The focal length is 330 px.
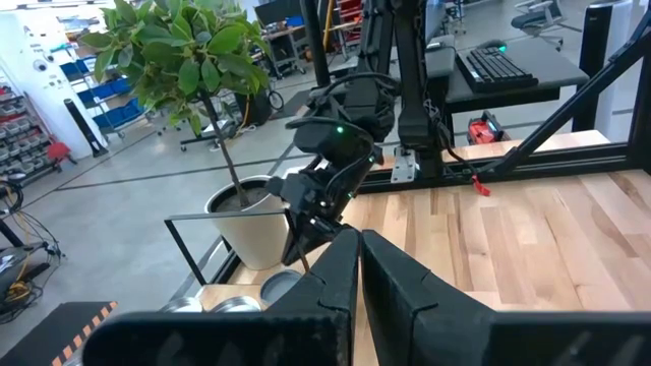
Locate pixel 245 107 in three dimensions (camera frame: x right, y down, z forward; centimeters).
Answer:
(-117.3, -112.1, 467.1)

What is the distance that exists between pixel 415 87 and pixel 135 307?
2.156 m

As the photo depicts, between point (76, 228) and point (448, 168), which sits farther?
point (76, 228)

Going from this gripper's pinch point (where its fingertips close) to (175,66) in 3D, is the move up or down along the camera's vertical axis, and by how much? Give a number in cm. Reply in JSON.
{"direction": "up", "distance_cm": 17.2}

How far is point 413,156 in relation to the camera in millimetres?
787

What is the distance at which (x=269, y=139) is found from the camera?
410.9cm

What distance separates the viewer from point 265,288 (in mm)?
490

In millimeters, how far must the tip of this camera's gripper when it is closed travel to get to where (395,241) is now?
491

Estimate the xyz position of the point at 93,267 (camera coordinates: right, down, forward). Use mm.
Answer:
(-1837, 638, 2546)

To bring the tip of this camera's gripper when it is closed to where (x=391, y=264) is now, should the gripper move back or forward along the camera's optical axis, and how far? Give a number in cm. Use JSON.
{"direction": "back", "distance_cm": 3.2}

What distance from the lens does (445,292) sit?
0.212 ft

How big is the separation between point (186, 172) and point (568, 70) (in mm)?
3752

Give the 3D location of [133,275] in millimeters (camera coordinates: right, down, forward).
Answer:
(-1380, 630, 2317)

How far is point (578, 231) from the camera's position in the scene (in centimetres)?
49.5

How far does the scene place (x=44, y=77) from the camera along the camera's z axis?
4.891 m

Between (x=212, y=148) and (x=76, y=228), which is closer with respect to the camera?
(x=76, y=228)

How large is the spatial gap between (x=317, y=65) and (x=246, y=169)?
2.489 meters

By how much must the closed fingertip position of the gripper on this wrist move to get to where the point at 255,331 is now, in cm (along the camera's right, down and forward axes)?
(-1.8, -0.3, -7.4)

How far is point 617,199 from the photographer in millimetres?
530

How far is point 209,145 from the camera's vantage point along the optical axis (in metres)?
4.547

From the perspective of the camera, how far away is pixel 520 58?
105.5cm

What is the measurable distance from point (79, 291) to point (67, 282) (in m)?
0.239

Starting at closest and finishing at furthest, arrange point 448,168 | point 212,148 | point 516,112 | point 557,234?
1. point 557,234
2. point 448,168
3. point 516,112
4. point 212,148

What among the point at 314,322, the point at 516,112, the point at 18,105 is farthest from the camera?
the point at 18,105

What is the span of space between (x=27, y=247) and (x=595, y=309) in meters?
3.788

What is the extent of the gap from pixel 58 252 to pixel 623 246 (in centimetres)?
363.2

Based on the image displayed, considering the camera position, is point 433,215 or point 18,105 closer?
point 433,215
